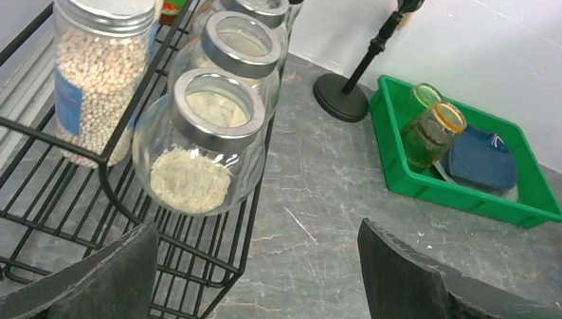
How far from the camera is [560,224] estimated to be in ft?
2.83

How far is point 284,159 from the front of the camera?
0.64m

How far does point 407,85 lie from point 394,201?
0.25m

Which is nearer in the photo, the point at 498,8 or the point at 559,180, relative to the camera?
the point at 498,8

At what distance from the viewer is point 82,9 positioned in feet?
0.75

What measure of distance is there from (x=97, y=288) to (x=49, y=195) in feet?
1.35

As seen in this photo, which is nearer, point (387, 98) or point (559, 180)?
point (387, 98)

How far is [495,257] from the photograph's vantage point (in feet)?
2.33

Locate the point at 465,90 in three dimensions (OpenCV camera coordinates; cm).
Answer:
(38.1, -14.1, 86.4)

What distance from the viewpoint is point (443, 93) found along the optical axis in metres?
0.87

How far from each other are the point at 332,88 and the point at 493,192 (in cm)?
36.6

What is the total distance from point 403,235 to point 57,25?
55.6cm

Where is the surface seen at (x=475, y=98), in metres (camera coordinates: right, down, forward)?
(0.405, -0.127, 0.875)

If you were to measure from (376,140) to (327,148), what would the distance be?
122mm

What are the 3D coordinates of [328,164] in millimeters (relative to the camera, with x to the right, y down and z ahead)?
(76, 9, 672)

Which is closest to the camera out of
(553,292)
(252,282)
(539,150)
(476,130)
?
(252,282)

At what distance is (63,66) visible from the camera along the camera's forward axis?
0.877 ft

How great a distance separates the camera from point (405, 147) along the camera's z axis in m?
0.70

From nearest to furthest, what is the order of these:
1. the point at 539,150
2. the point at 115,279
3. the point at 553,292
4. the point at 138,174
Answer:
the point at 115,279 → the point at 138,174 → the point at 553,292 → the point at 539,150

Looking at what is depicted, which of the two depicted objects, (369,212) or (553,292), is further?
(553,292)

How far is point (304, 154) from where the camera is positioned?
0.66m

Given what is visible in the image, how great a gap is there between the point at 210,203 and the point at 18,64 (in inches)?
15.52

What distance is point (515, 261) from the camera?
0.73 metres
